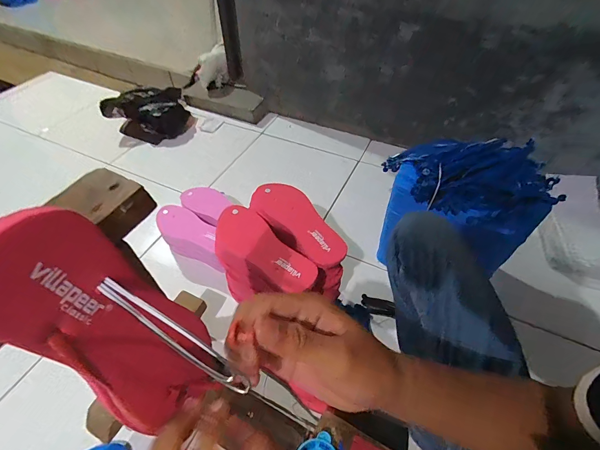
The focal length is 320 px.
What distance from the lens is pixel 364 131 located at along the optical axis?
117.3 cm

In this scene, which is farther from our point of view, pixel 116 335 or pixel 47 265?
pixel 116 335

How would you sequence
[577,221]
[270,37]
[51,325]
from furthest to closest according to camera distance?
1. [270,37]
2. [577,221]
3. [51,325]

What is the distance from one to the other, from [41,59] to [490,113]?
2.31 metres

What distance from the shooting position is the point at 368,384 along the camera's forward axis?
20.8 cm

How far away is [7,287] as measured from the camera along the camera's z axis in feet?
0.56

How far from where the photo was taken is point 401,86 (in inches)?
41.49

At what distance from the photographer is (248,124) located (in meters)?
1.25

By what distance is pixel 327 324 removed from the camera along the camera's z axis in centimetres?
22.1

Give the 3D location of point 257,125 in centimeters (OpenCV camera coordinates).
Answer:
(-16.4, -38.7, 125.1)

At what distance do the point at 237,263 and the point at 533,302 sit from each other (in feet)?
2.28

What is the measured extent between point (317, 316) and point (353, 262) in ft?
2.12

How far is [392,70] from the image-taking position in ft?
3.25

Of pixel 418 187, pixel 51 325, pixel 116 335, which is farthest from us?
pixel 418 187

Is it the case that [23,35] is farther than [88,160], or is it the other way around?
[23,35]

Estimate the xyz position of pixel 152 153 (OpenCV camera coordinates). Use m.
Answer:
(-0.537, -0.262, 1.173)

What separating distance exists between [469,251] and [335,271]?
0.800ft

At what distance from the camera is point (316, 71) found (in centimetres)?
109.6

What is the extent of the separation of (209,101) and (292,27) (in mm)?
427

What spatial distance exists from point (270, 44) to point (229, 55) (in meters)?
0.20

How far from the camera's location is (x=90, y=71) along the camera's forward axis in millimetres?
1757

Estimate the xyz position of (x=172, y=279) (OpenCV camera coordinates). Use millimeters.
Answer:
(-328, 141, 826)
